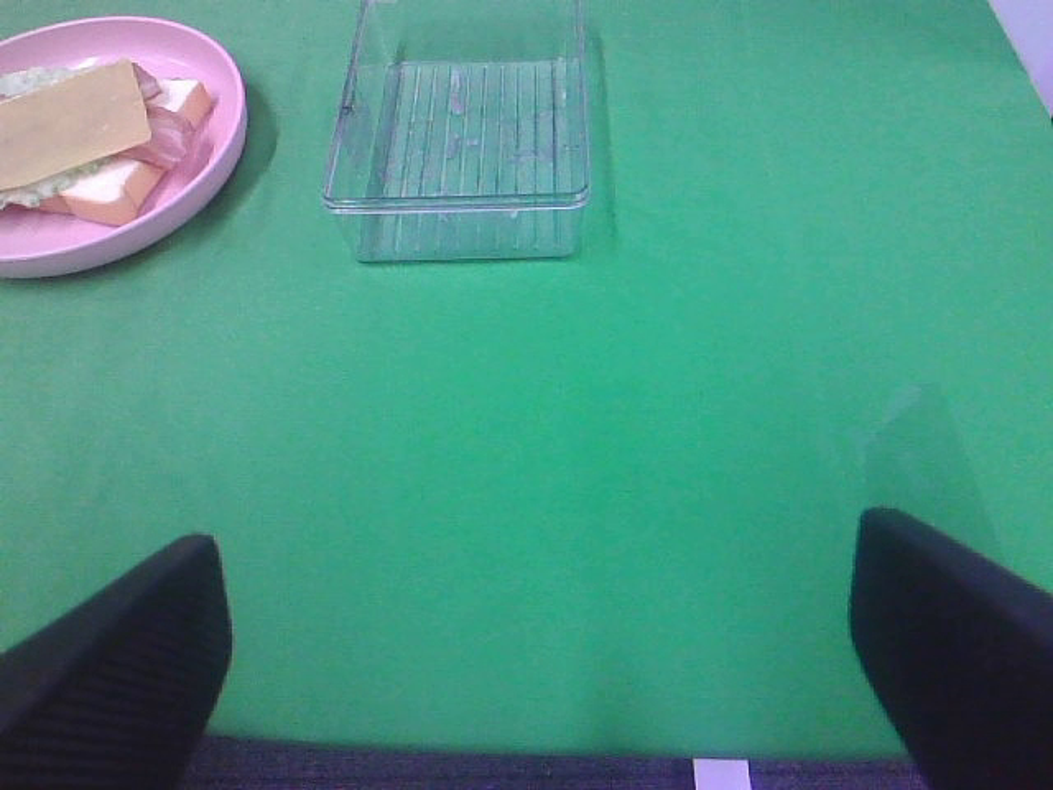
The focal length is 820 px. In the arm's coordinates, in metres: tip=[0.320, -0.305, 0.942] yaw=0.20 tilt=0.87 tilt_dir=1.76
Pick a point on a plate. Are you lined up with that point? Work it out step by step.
Plate: at (41, 246)
Spot straight below the gripper: (507, 726)
Gap right in the image ≈ -0.250 m
Gap up in the image ≈ 0.242 m
Image right, in the arm's axes = (cos(yaw), sin(yaw)) = (cos(0.20), sin(0.20)) = (0.980, 0.199)
Image up, in the arm's axes = (-sin(yaw), cos(yaw)) = (-0.199, 0.980)
Move = gap right · image right + gap up · image up = -0.250 · (0.980, 0.199) + 0.242 · (-0.199, 0.980) = (-0.293, 0.187) m
New position = tip + move = (0.320, -0.305) + (-0.293, 0.187) = (0.027, -0.118) m
Distance to move = √((-0.293)² + 0.187²) = 0.348 m
Lined up (within 0.02 m)? 0.348 ≥ 0.02, so no
